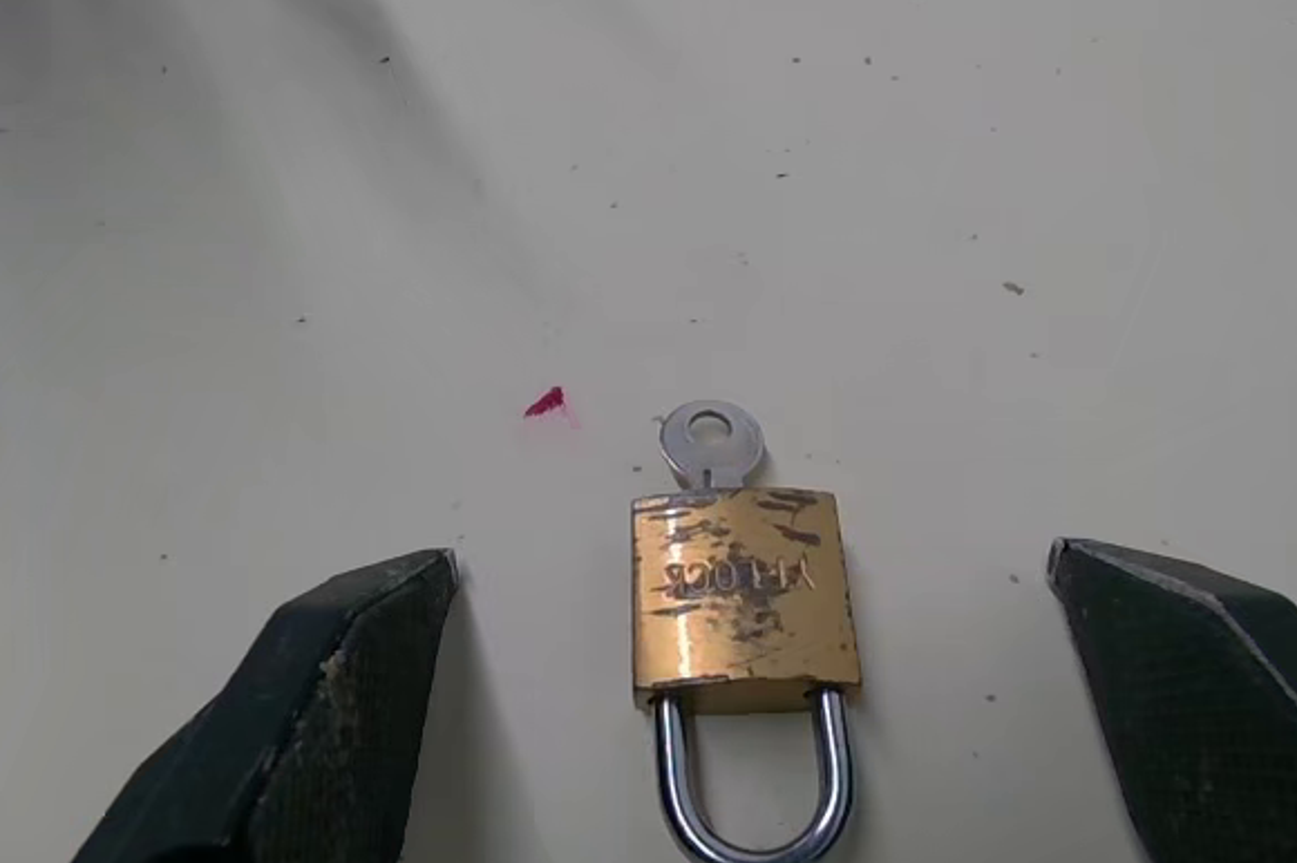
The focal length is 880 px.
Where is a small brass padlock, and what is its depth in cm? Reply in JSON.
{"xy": [745, 629], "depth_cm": 9.3}
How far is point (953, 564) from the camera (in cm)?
11.0
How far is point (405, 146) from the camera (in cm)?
14.8
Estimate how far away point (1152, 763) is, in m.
0.080
